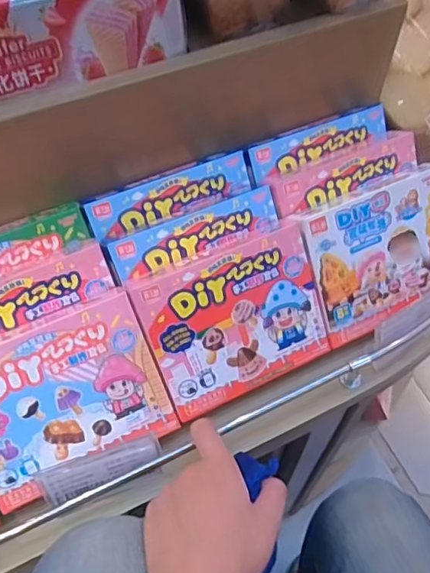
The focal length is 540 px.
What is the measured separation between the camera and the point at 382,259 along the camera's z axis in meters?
0.499

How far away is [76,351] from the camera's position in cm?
41.8

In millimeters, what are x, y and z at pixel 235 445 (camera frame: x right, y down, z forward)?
(18, 141, 476)

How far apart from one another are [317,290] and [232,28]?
0.234 meters

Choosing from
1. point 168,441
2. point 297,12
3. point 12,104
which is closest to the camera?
point 12,104

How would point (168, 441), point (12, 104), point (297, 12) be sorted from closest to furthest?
point (12, 104)
point (168, 441)
point (297, 12)

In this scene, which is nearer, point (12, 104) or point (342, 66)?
point (12, 104)

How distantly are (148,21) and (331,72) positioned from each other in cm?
20.6

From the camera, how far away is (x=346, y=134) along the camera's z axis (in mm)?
537

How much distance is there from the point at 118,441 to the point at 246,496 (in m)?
0.120

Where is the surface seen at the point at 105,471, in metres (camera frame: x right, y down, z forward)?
(-0.087, 0.147, 0.428)

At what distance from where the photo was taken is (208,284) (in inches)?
17.38

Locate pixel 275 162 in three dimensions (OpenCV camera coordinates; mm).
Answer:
(58, -117, 518)

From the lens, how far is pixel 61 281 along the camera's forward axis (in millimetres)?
438

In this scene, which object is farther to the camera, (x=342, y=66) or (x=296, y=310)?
(x=342, y=66)

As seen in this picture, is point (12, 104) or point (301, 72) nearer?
point (12, 104)

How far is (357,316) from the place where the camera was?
502mm

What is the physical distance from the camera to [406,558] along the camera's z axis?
46.7 centimetres

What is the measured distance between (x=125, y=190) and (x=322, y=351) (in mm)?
228

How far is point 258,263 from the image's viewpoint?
0.453 meters

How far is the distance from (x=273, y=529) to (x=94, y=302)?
21.5 centimetres

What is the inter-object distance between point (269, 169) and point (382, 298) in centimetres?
16.1

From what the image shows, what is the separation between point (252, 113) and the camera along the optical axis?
0.539 meters
